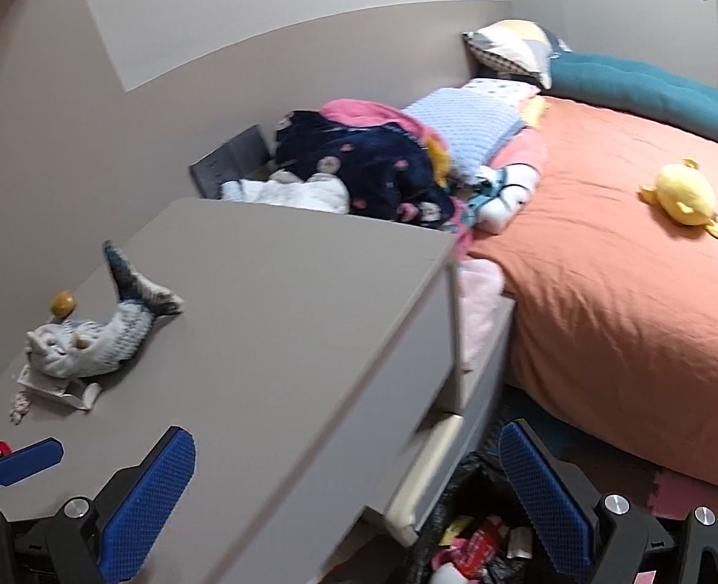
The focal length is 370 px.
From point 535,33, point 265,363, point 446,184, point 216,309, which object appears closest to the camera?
point 265,363

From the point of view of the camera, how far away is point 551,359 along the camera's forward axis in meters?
0.676

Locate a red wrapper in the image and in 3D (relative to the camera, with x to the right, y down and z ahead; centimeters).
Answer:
(482, 540), at (27.1, 52.4, 62.6)

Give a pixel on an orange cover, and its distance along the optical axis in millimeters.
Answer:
(644, 309), 533 millimeters

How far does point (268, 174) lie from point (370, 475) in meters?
0.608

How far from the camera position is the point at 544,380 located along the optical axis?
2.353 feet

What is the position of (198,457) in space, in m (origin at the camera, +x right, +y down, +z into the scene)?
(-0.108, 0.110, 0.213)

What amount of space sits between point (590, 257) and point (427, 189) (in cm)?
36.5

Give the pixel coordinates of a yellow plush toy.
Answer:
[683, 200]

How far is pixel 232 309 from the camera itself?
31.5cm

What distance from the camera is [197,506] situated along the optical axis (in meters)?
0.186

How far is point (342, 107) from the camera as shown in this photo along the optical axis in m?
0.635

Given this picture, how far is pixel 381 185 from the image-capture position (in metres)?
0.526

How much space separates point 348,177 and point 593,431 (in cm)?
77.6

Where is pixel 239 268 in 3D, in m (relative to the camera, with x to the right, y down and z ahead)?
(-0.120, -0.025, 0.360)

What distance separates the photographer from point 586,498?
0.065m

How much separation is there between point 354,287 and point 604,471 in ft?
2.887

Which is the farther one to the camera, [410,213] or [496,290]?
[496,290]

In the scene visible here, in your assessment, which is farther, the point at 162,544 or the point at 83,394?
the point at 83,394

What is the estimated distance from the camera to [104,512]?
58 millimetres
